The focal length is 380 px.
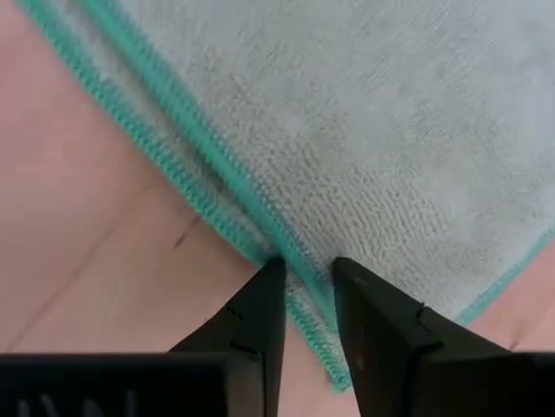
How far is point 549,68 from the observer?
0.132 meters

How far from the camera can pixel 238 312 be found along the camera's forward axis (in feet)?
0.230

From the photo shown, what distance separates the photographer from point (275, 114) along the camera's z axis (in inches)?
4.05

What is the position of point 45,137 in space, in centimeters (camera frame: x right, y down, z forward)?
(-5.5, -1.7, 8.6)

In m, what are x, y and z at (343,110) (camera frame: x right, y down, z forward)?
(0.019, -0.028, 0.109)

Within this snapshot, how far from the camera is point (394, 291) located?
0.081m

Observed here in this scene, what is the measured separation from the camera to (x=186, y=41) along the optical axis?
0.093m

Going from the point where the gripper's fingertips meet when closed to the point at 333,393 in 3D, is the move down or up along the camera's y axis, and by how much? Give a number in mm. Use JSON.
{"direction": "down", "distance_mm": 41}

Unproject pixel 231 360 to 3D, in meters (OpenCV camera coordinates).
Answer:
(-0.004, 0.015, 0.036)

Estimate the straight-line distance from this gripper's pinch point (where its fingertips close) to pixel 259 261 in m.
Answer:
0.014

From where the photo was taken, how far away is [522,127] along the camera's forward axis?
0.131 meters

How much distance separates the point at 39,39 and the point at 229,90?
1.75 inches

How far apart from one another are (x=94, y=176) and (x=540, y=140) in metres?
0.147

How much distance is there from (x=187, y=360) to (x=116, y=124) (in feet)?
0.240

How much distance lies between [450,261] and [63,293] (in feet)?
0.388

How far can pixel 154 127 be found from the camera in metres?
0.094

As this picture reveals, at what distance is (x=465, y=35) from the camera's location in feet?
0.393

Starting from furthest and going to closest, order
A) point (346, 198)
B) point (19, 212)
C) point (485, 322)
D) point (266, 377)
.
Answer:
point (485, 322)
point (346, 198)
point (19, 212)
point (266, 377)

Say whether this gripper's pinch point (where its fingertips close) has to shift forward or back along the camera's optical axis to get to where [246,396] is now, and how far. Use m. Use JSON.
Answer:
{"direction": "back", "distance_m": 0.065}

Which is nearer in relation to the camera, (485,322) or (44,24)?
(44,24)

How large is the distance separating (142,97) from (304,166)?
0.046 m

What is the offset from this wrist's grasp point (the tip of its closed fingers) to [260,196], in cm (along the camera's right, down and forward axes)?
(-1.2, -2.4, -0.6)

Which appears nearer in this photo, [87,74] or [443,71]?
[87,74]

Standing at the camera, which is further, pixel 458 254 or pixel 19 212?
pixel 458 254

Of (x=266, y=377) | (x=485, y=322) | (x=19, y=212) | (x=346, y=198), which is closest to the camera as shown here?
(x=266, y=377)

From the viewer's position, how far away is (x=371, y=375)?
0.072m

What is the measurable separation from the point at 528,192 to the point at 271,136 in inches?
3.92
